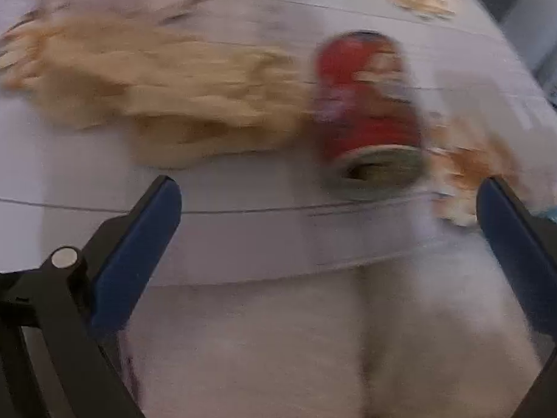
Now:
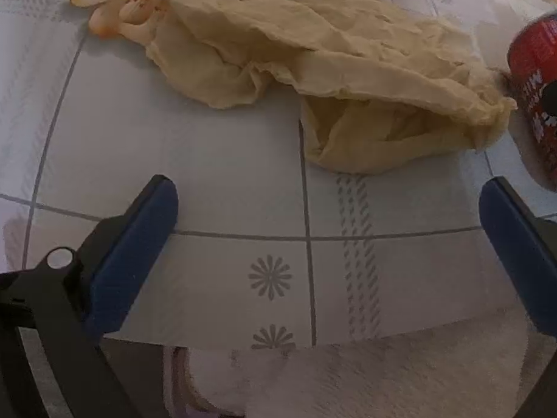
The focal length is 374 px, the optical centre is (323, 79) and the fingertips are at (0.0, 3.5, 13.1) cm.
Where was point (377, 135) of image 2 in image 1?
[177, 140]
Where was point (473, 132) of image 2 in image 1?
[252, 133]
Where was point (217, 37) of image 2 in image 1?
[76, 81]
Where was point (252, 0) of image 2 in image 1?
[101, 54]
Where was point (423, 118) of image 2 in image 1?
[211, 126]
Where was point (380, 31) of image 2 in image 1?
[188, 66]
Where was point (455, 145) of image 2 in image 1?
[242, 144]
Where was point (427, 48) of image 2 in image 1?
[224, 74]
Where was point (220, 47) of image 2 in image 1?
[78, 88]
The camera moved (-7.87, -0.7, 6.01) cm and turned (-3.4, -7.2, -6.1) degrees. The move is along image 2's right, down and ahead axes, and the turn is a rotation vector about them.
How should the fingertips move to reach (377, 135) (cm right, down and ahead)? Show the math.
Match in image 1: (177, 140)
Lens distortion: too large to triangulate
Depth ≈ 13.8 cm
Right of the camera = (x − centre x) × depth / focal length = (377 − 323) × 13.8 / 374 = 2.0 cm
Down from the camera = (y − centre y) × depth / focal length = (135 − 79) × 13.8 / 374 = 2.1 cm
From the fingertips = (right, down, depth) − fingertips = (2.0, 2.1, 13.8) − (0.0, 3.5, 13.1) = (2.0, -1.4, 0.7) cm
Between the fingers? maybe
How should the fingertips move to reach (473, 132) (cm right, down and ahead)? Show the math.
Match in image 1: (252, 133)
Lens distortion: small
With the camera's turn undone = (252, 133) rotated by (3.4, 7.2, 6.1) degrees = (296, 105)
Parallax in x = 296 − 473 = -177 px
Pixels from centre = 296 − 323 = -27 px
Depth = (focal length × move right − pixels from centre × move ahead) / parallax = (374 × (-7.87) − (-27) × 6.01) / (-177) = (-2943.38 − (-162.27)) / (-177) = -2781.11 / (-177) = 15.7 cm
Right of the camera ≈ 6.7 cm
Down from the camera ≈ 2.3 cm
From the fingertips = (right, down, depth) − fingertips = (6.7, 2.3, 15.7) − (0.0, 3.5, 13.1) = (6.7, -1.2, 2.6) cm
Between the fingers? no
